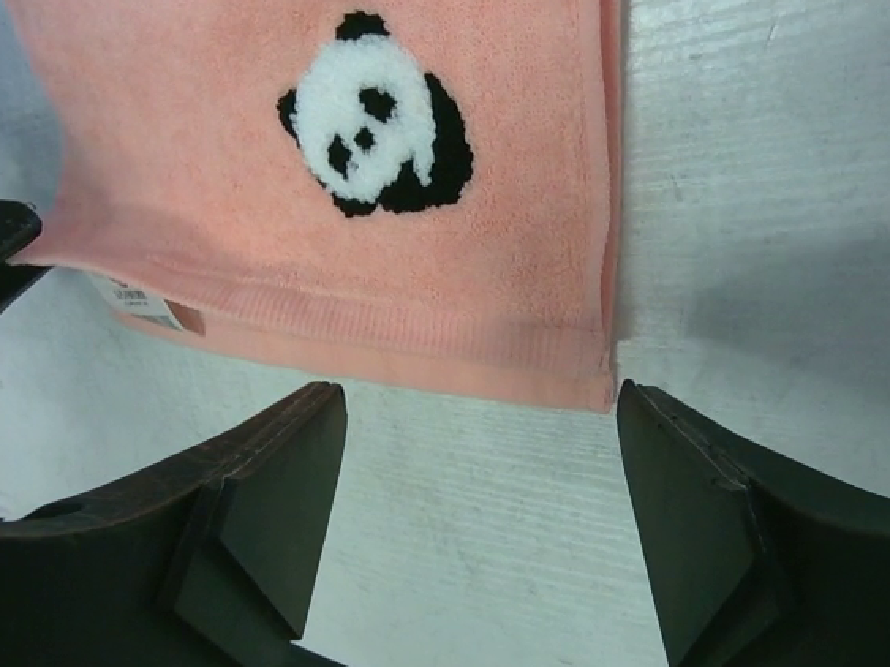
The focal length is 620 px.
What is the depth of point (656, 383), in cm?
17.7
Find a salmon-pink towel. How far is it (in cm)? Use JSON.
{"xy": [343, 139], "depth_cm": 19.2}
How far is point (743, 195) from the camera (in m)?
0.15
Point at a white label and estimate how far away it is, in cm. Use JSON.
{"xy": [125, 297], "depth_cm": 26.9}
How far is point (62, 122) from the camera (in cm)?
27.0
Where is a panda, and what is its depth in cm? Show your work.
Location: (375, 124)
Opposite edges: (320, 50), (433, 206)
Size in the image = √((433 − 320)² + (206 − 50)²) = 193 px
Real size ≈ 5.8 cm
Depth = focal length × real size ÷ size in the image = 620 × 5.8 ÷ 193 = 18.6 cm
